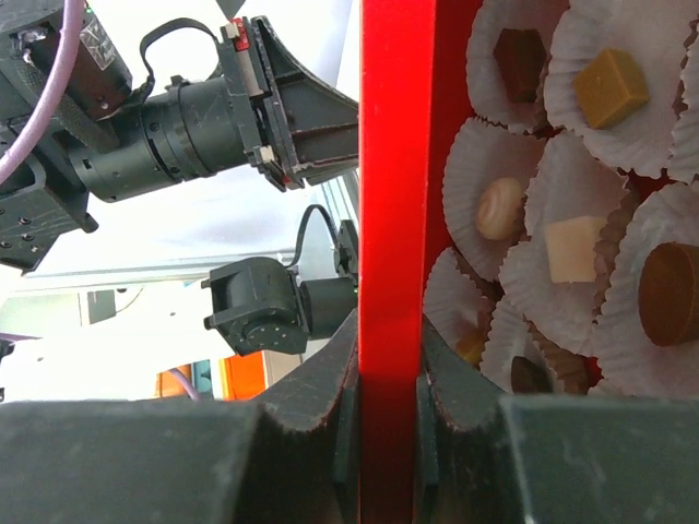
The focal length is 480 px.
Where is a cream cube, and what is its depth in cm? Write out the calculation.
Position in the image: (573, 246)
Edges: (575, 217), (575, 282)
Apparent span = 282 - 217 = 65 px
Real span ≈ 3.1 cm
Depth = focal length * real span / apparent span = 480 * 3.1 / 65 = 22.9 cm
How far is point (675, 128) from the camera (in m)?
0.176
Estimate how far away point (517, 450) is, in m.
0.032
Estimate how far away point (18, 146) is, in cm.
25.5
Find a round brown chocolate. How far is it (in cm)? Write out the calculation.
Position in the image: (680, 294)
Edges: (681, 243), (681, 343)
Apparent span = 343 - 243 = 100 px
Real span ≈ 3.8 cm
Depth = focal length * real span / apparent span = 480 * 3.8 / 100 = 18.2 cm
